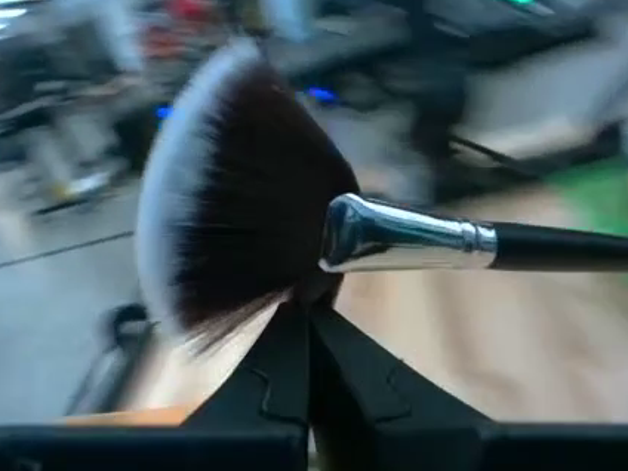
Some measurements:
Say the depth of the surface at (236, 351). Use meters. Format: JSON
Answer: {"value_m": 0.489}
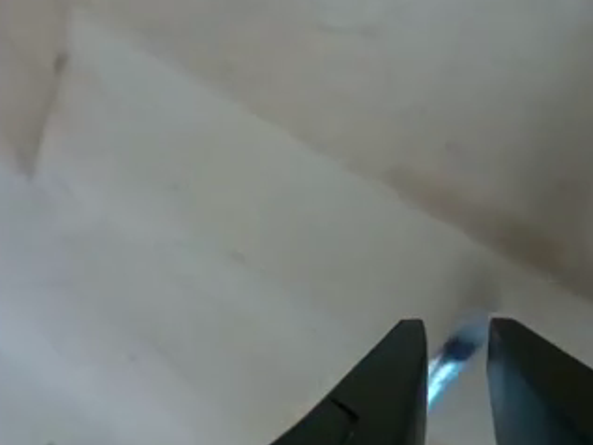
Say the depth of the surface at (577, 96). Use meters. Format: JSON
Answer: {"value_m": 0.093}
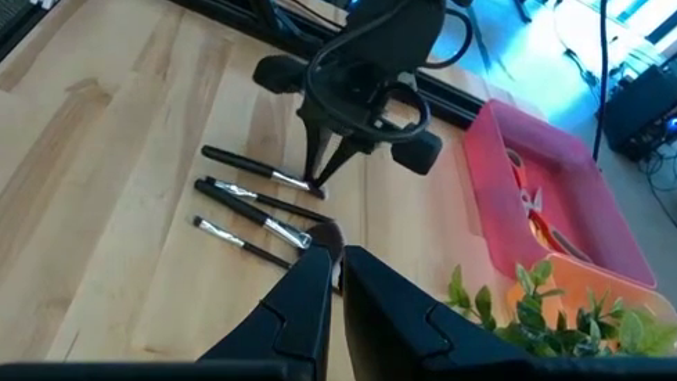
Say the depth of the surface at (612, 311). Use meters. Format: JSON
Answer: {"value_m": 0.359}
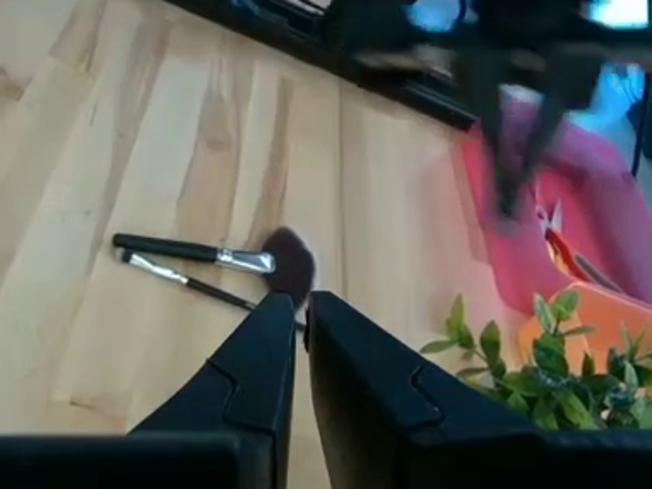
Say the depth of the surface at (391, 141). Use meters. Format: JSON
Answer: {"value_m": 0.604}
